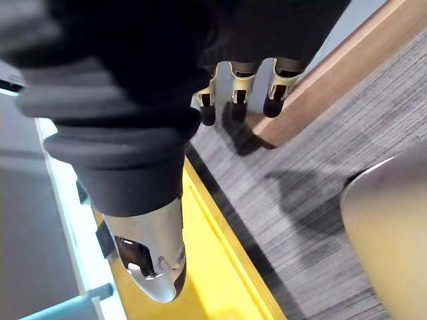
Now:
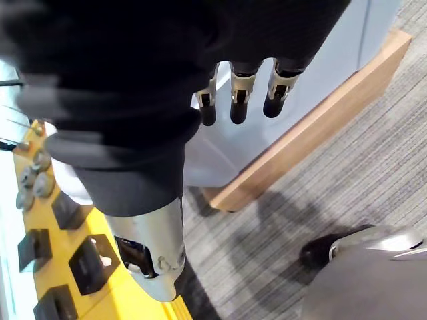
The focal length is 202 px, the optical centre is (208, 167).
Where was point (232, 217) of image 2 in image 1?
[271, 153]
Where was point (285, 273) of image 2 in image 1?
[327, 204]
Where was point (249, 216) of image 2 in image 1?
[290, 151]
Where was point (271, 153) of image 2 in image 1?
[325, 66]
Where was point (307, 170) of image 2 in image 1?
[360, 97]
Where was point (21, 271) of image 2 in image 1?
[80, 203]
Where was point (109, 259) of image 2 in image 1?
hidden
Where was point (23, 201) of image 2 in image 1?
hidden
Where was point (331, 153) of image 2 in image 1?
[390, 75]
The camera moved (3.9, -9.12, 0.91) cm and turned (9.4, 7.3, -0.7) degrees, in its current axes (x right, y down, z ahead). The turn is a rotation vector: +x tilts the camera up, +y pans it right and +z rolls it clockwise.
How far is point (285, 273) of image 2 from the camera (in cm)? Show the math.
Same point in image 1: (327, 204)
Lens distortion: small
Corrected for the turn = (327, 204) rotated by (-9.4, -7.3, 0.7) degrees = (298, 237)
Parallax in y = 237 - 273 = -36 px
Pixels from centre = 237 - 167 = 70 px
Depth = (focal length * move down - pixels from centre * move ahead) / parallax = (202 * (-9.12) - 70 * 0.91) / (-36) = (-1842.24 - 63.7) / (-36) = -1905.94 / (-36) = 52.9 cm
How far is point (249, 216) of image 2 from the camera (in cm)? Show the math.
Same point in image 1: (290, 151)
Lens distortion: small
Corrected for the turn = (290, 151) rotated by (-9.4, -7.3, 0.7) degrees = (261, 185)
Parallax in y = 185 - 216 = -31 px
Pixels from centre = 185 - 167 = 18 px
Depth = (focal length * move down - pixels from centre * move ahead) / parallax = (202 * (-9.12) - 18 * 0.91) / (-31) = (-1842.24 - 16.38) / (-31) = -1858.62 / (-31) = 60.0 cm
